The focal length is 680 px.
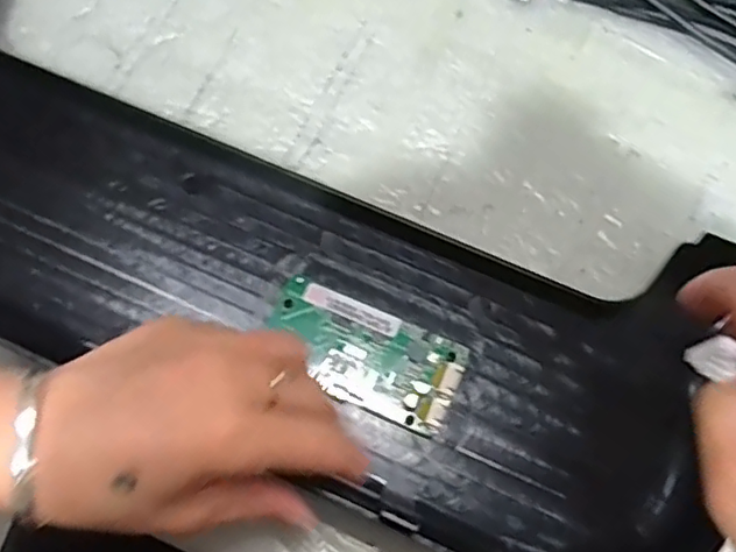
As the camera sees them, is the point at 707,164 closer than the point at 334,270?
No

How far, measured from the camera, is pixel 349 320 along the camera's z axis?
0.333 m

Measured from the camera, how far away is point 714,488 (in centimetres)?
20.4

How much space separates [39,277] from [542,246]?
0.259m

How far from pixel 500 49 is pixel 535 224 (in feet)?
0.352

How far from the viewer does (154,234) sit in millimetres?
346

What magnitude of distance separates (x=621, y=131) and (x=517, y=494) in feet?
0.673

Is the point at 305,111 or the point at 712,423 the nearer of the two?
the point at 712,423

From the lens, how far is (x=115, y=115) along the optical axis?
36.7 centimetres

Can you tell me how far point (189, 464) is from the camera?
8.43 inches

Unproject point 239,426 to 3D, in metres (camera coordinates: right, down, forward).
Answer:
(-0.043, 0.050, 0.216)

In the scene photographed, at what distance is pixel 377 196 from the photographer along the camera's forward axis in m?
0.368

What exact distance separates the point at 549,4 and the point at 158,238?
25.7 cm

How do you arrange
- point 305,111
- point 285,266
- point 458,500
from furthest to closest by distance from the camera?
1. point 305,111
2. point 285,266
3. point 458,500

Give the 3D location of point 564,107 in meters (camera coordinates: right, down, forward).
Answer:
(0.106, -0.090, 0.391)

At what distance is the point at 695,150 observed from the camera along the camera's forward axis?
38.6cm

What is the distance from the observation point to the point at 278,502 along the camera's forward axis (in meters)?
0.263

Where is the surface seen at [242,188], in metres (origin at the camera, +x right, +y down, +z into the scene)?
(-0.067, -0.045, 0.359)

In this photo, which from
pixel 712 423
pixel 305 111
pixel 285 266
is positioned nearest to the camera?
pixel 712 423

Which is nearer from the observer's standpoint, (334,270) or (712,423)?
(712,423)

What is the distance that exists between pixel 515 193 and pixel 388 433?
146 millimetres

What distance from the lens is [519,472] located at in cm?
31.7

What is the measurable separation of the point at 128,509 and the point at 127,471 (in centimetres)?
1.5
